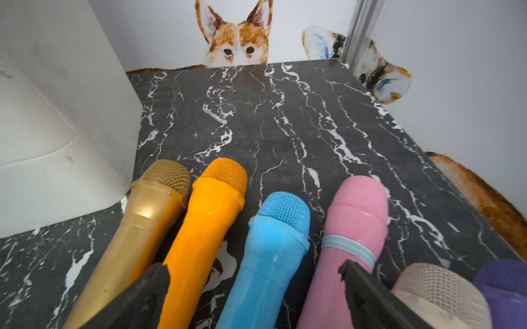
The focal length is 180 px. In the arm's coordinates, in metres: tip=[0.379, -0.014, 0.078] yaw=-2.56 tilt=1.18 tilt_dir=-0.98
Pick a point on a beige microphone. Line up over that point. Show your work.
Beige microphone: pixel (443, 298)
Going straight down, the gripper lands at: (264, 285)
Offset right in the picture ≈ 0.105 m
Offset up in the picture ≈ -0.006 m
Picture right, in the arm's axes = (cos(yaw), sin(yaw)) = (cos(-2.56), sin(-2.56)) = (-0.836, -0.549)
Picture up, in the arm's axes = (-sin(yaw), cos(yaw)) = (0.549, -0.836)
Move = offset right × picture right + offset up × picture up = 0.105 × (-0.836, -0.549) + (-0.006) × (0.549, -0.836) = (-0.091, -0.053) m
Target = tip + move = (0.379, -0.014) + (-0.091, -0.053) = (0.288, -0.067) m
Distance to move = √((-0.091)² + (-0.053)²) = 0.105 m
Lined up before the move (within 0.02 m)? 0.105 ≥ 0.02, so no
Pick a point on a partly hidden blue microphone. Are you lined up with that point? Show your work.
Partly hidden blue microphone: pixel (277, 243)
Going straight down, the gripper lands at: (264, 285)
Offset right in the picture ≈ 0.008 m
Offset up in the picture ≈ 0.022 m
Picture right, in the arm's axes = (cos(yaw), sin(yaw)) = (cos(-2.56), sin(-2.56)) = (-0.836, -0.549)
Picture up, in the arm's axes = (-sin(yaw), cos(yaw)) = (0.549, -0.836)
Move = offset right × picture right + offset up × picture up = 0.008 × (-0.836, -0.549) + 0.022 × (0.549, -0.836) = (0.005, -0.023) m
Target = tip + move = (0.379, -0.014) + (0.005, -0.023) = (0.384, -0.037) m
Distance to move = √(0.005² + (-0.023)²) = 0.024 m
Lined up (within 0.02 m)? 0.024 ≥ 0.02, so no
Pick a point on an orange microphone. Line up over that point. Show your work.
Orange microphone: pixel (216, 201)
Going straight down, the gripper lands at: (264, 285)
Offset right in the picture ≈ -0.037 m
Offset up in the picture ≈ 0.053 m
Picture right, in the arm's axes = (cos(yaw), sin(yaw)) = (cos(-2.56), sin(-2.56)) = (-0.836, -0.549)
Picture up, in the arm's axes = (-sin(yaw), cos(yaw)) = (0.549, -0.836)
Move = offset right × picture right + offset up × picture up = -0.037 × (-0.836, -0.549) + 0.053 × (0.549, -0.836) = (0.060, -0.024) m
Target = tip + move = (0.379, -0.014) + (0.060, -0.024) = (0.439, -0.038) m
Distance to move = √(0.060² + (-0.024)²) = 0.065 m
Lined up before the move (within 0.02 m)? 0.065 ≥ 0.02, so no
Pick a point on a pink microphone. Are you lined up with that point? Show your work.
Pink microphone: pixel (355, 230)
Going straight down, the gripper lands at: (264, 285)
Offset right in the picture ≈ 0.067 m
Offset up in the picture ≈ 0.033 m
Picture right, in the arm's axes = (cos(yaw), sin(yaw)) = (cos(-2.56), sin(-2.56)) = (-0.836, -0.549)
Picture up, in the arm's axes = (-sin(yaw), cos(yaw)) = (0.549, -0.836)
Move = offset right × picture right + offset up × picture up = 0.067 × (-0.836, -0.549) + 0.033 × (0.549, -0.836) = (-0.038, -0.064) m
Target = tip + move = (0.379, -0.014) + (-0.038, -0.064) = (0.341, -0.078) m
Distance to move = √((-0.038)² + (-0.064)²) = 0.074 m
Lined up (within 0.02 m)? 0.074 ≥ 0.02, so no
